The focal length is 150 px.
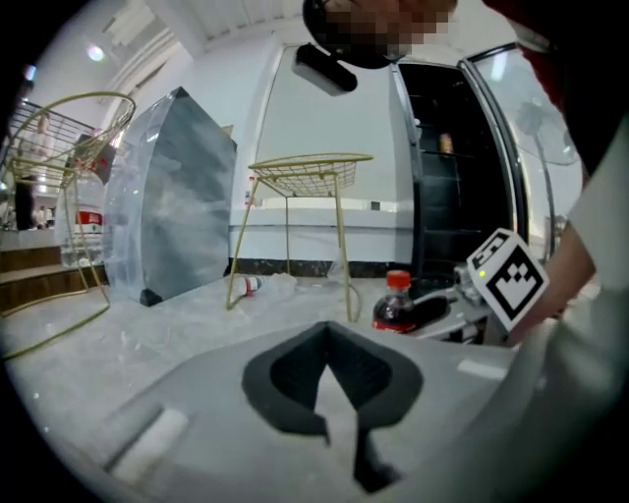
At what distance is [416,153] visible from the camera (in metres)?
0.378

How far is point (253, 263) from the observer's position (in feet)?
2.745

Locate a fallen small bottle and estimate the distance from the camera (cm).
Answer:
[251, 285], 51.4 cm

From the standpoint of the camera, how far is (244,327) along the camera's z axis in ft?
1.056

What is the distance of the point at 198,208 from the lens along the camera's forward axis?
532mm

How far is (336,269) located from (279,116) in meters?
1.290

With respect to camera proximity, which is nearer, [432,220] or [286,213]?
[432,220]

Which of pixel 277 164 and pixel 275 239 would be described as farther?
pixel 275 239

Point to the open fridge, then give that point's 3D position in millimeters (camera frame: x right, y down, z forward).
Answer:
(451, 177), at (663, -360, 565)

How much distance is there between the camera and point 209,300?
445mm

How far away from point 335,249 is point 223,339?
2.230 feet

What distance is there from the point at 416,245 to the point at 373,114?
1247 mm

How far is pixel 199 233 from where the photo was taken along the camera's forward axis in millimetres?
551

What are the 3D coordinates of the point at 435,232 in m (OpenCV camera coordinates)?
(0.460, -0.062, 0.508)

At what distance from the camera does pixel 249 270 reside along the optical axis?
2.750 feet

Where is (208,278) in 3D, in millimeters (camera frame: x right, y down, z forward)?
(-554, 152, 615)

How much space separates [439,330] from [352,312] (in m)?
0.332

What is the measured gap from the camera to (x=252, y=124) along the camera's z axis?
841mm

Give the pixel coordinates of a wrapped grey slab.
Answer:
(173, 206)

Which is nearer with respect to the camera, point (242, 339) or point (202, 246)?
point (242, 339)
